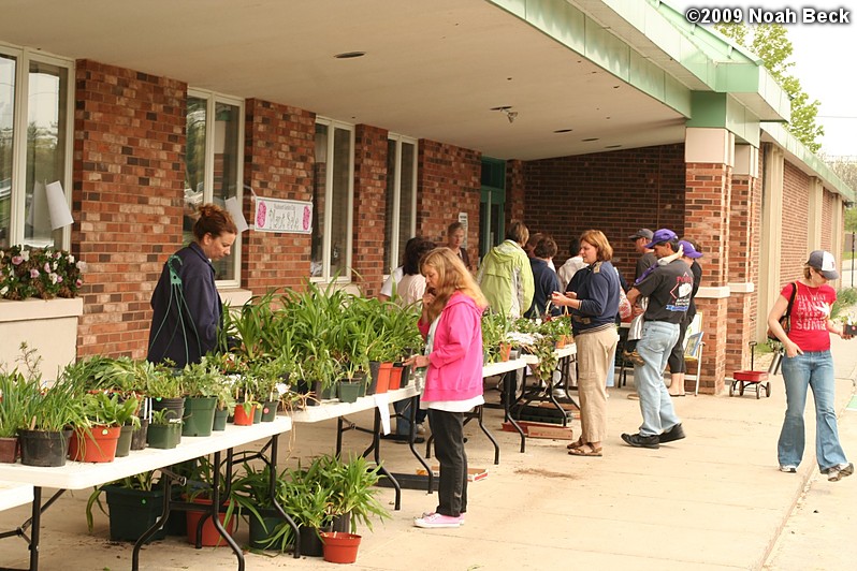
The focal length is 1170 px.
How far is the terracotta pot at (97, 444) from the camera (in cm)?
460.9
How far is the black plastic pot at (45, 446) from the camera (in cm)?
448.8
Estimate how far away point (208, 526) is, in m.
6.324
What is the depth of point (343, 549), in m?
6.133
